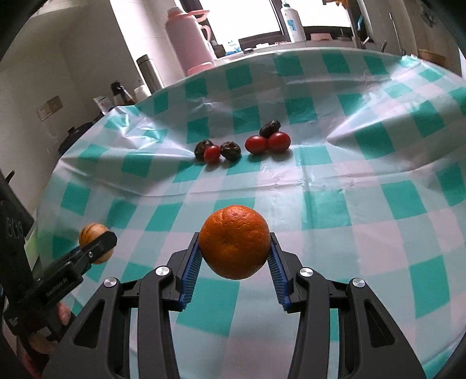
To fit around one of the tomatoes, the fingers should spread 0.040 m.
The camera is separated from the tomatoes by 0.299 m.
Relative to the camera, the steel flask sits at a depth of 0.534 m.
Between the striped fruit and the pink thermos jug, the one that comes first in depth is the striped fruit.
